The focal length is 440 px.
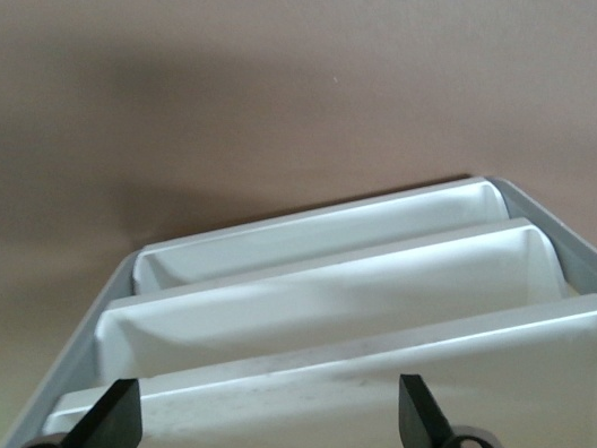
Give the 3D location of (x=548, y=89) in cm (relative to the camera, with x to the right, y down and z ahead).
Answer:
(16.8, -9.0, 29.0)

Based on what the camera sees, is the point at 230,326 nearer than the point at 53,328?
Yes

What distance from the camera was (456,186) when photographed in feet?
0.990

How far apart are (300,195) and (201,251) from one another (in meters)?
0.082

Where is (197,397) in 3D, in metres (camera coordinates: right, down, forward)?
(-0.045, 0.077, 0.194)

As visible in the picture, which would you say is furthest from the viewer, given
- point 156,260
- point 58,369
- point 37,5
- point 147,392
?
point 156,260

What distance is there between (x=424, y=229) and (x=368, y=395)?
0.488 feet

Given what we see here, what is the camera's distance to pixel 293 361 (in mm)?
192

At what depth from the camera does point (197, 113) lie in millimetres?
290

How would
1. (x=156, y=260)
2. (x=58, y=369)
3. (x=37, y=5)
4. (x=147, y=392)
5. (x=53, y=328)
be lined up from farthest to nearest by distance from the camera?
(x=53, y=328) > (x=156, y=260) > (x=37, y=5) > (x=58, y=369) > (x=147, y=392)

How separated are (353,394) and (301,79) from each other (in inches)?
7.53

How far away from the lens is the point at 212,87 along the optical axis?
282mm

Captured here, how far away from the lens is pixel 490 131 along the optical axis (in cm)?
30.2

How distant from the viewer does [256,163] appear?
307mm

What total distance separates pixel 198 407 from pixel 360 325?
0.109m

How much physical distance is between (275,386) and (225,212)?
16.0 cm

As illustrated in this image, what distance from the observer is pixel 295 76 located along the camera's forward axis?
0.280 metres

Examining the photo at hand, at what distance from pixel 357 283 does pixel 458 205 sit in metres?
0.105

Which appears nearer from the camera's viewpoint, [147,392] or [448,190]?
[147,392]

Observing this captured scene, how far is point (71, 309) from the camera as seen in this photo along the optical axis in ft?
1.180

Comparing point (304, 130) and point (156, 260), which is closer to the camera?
point (304, 130)

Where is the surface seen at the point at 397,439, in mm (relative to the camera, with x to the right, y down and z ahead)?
(47, 102, 207)

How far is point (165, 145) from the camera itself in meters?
0.299
